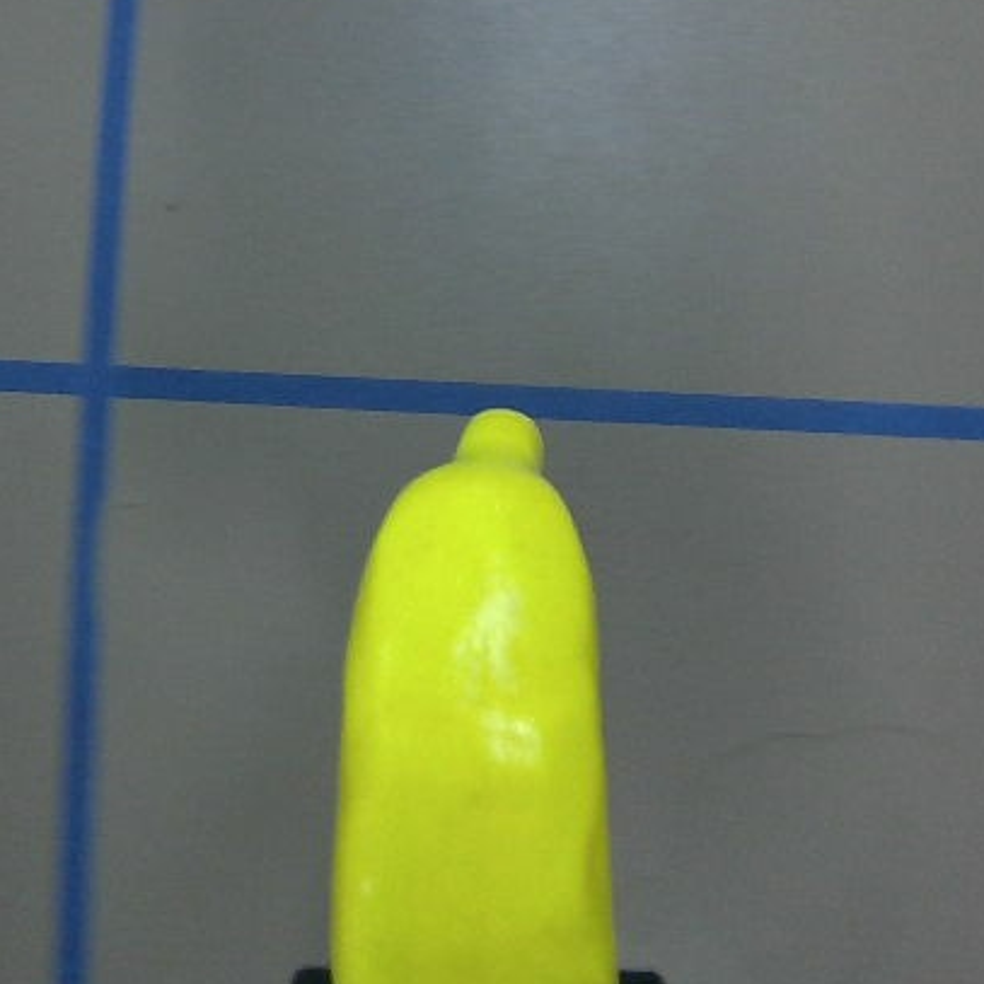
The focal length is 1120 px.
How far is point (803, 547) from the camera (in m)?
0.332
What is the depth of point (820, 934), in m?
0.316
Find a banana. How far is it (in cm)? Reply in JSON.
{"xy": [472, 844], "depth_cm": 13.1}
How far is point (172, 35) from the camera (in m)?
0.365
